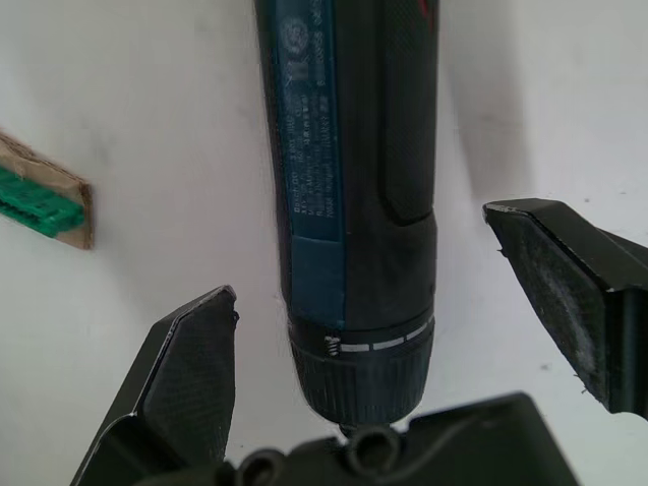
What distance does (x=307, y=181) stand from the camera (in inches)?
3.33

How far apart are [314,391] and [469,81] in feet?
0.290

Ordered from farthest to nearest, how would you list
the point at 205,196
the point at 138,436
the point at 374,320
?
the point at 205,196, the point at 374,320, the point at 138,436

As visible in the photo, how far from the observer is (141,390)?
0.221ft

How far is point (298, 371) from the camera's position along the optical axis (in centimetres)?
10.7

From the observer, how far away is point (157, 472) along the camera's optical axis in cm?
6.4

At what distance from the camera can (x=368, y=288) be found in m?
0.090

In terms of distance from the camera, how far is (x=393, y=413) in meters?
0.102

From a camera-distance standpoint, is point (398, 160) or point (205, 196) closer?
point (398, 160)

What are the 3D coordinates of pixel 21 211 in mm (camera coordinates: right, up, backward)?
(-104, 11, -137)

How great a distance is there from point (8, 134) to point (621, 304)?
17.8 cm

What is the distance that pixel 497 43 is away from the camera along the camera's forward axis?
0.095 meters

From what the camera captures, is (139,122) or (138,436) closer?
(138,436)

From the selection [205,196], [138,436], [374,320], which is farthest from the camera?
[205,196]

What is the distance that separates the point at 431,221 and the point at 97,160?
0.110m

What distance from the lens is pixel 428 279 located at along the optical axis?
0.310ft

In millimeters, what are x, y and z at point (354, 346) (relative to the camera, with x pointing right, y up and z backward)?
(7, -24, -94)

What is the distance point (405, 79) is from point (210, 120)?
0.063m

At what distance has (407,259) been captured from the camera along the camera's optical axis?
3.53 inches

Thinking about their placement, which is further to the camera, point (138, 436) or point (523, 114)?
point (523, 114)

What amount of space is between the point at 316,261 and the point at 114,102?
0.085 metres

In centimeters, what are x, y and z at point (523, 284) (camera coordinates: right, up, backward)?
(4.6, -1.0, -9.2)
